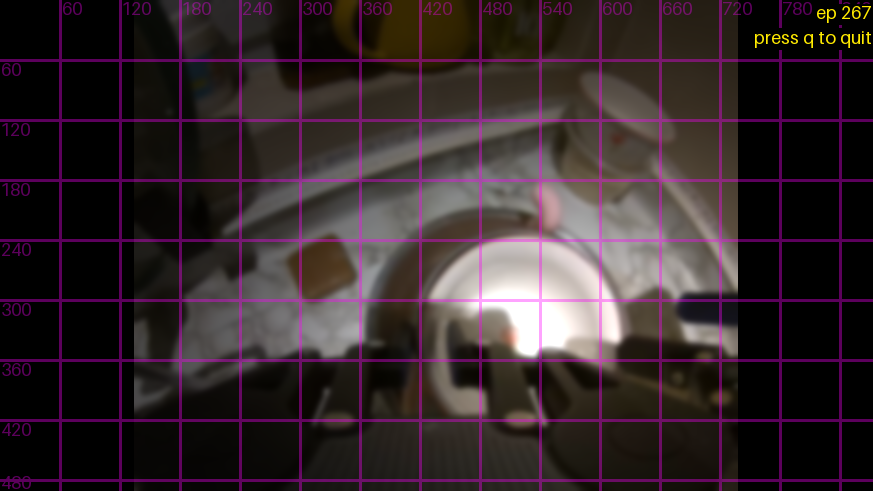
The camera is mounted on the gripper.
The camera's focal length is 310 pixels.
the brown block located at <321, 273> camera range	9.6 in.
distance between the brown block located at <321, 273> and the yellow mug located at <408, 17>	8.2 in.
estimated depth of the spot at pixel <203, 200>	7.3 in.
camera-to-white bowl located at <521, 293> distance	6.6 in.
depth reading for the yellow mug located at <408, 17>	7.1 in.
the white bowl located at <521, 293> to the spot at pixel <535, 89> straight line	9.3 in.
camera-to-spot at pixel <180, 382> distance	4.3 in.
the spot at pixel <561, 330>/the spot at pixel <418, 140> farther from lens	The spot at pixel <418, 140>.
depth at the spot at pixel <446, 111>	10.4 in.
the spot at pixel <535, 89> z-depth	11.5 in.
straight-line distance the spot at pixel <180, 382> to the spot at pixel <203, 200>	5.4 in.
